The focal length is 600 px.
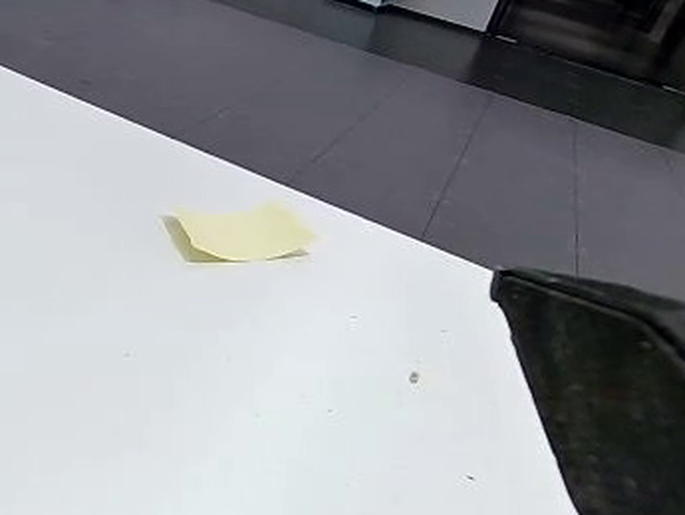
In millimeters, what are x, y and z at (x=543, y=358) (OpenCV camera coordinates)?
(27, 14, 90)

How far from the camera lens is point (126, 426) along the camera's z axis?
22.0 cm

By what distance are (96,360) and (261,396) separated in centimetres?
7.3

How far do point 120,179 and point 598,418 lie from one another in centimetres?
35.6

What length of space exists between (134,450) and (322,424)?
0.266 ft

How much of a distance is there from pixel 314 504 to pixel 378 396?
0.072m

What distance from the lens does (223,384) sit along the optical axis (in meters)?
0.257

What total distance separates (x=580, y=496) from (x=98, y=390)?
0.642 ft

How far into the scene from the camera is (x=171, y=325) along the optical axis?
0.277 m

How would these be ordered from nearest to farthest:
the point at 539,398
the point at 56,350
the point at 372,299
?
1. the point at 539,398
2. the point at 56,350
3. the point at 372,299

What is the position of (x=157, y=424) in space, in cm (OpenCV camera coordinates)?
(-7.2, 6.6, 22.7)

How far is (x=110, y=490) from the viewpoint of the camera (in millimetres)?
197

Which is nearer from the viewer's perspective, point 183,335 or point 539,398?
point 539,398

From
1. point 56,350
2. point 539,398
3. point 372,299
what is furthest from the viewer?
point 372,299

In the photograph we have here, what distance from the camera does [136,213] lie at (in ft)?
1.151

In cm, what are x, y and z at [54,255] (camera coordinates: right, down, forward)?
(-14.9, -0.1, 29.3)

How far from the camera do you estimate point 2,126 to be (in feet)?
1.291

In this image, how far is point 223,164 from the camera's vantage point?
0.448 m

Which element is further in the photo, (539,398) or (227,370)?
(227,370)

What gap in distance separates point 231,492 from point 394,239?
244 millimetres

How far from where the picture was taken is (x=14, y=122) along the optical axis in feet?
1.329

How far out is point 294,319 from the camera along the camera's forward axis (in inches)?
12.32
